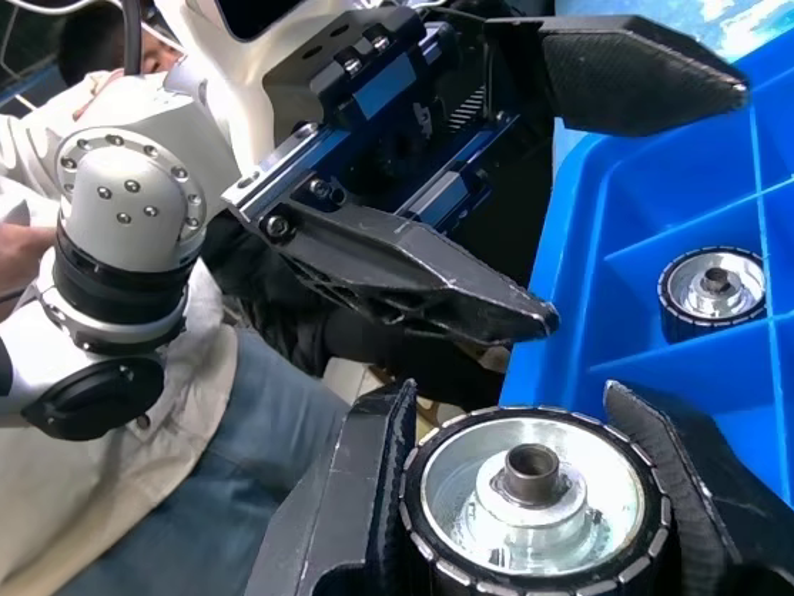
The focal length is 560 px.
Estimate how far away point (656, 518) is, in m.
0.069
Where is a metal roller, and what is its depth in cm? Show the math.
Location: (536, 514)
Opposite edges: (409, 546), (664, 546)
Size in the image = 664 - 409 = 255 px
True size ~ 3.0 cm
Distance from the camera = focal length * true size / size in the image = 560 * 3.0 / 255 = 6.6 cm
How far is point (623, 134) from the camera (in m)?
0.135
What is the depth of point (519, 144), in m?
0.159
